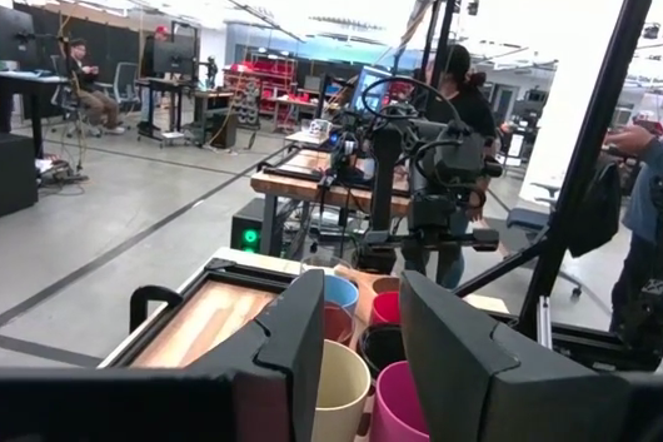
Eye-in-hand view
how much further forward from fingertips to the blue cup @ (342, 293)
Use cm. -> approximately 31.7 centimetres
